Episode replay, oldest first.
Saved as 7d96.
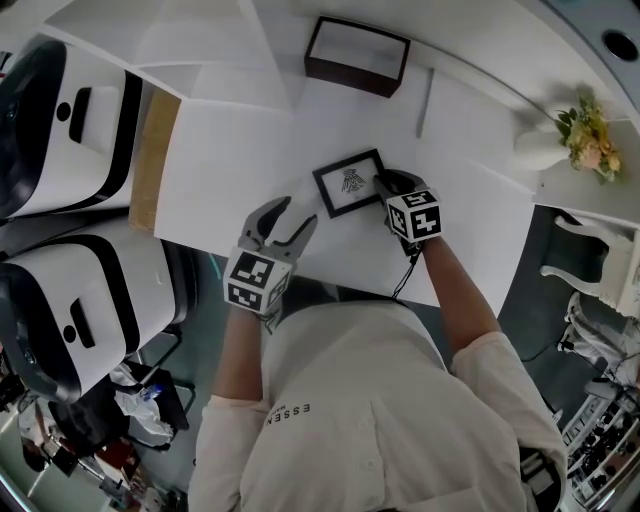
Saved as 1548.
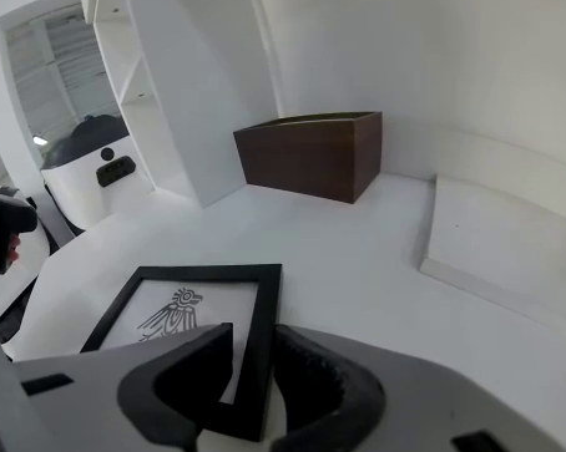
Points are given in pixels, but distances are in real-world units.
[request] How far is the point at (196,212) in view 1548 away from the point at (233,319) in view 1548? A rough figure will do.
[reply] approximately 0.21 m
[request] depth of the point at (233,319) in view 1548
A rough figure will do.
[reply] approximately 0.12 m
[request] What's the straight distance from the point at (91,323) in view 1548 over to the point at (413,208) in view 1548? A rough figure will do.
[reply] approximately 0.38 m
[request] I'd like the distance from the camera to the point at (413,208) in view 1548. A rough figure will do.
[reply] approximately 0.21 m
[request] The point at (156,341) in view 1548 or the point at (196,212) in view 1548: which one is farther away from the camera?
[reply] the point at (196,212) in view 1548
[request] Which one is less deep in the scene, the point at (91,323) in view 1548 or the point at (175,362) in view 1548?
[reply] the point at (175,362) in view 1548
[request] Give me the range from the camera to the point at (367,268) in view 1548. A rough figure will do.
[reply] approximately 0.15 m
